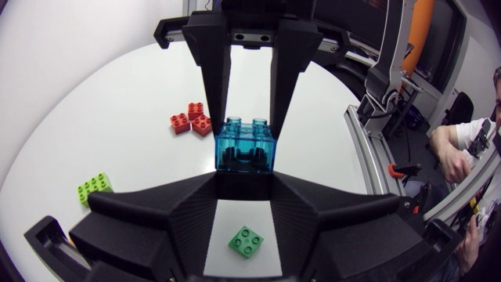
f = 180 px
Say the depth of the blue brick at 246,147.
0.095 m.
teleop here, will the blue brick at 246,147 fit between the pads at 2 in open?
Yes.
